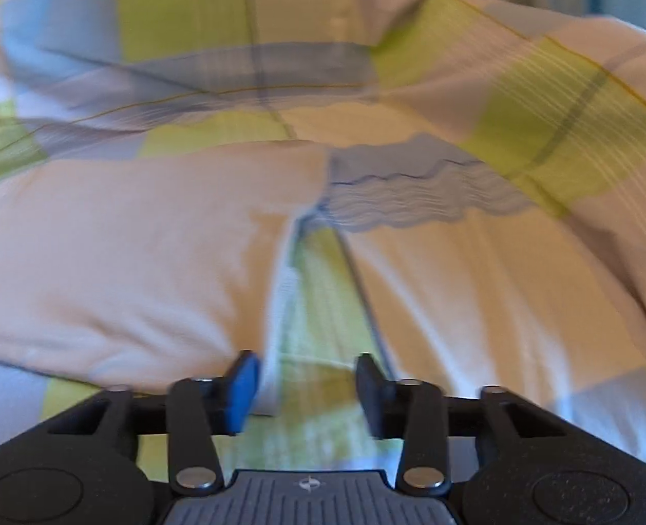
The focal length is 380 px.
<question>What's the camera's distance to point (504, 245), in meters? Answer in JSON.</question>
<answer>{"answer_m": 0.220}</answer>
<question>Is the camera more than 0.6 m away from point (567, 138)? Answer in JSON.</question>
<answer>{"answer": false}</answer>
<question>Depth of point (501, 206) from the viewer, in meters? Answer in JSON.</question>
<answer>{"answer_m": 0.254}</answer>
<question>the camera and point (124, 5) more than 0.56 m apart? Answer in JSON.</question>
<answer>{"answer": false}</answer>
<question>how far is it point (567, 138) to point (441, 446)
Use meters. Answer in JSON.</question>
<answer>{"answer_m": 0.292}</answer>
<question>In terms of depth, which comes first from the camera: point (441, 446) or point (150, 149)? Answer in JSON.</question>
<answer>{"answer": "point (441, 446)"}</answer>
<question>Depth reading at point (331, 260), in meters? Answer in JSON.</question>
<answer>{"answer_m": 0.218}</answer>
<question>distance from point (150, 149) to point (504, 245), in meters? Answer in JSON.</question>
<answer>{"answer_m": 0.368}</answer>
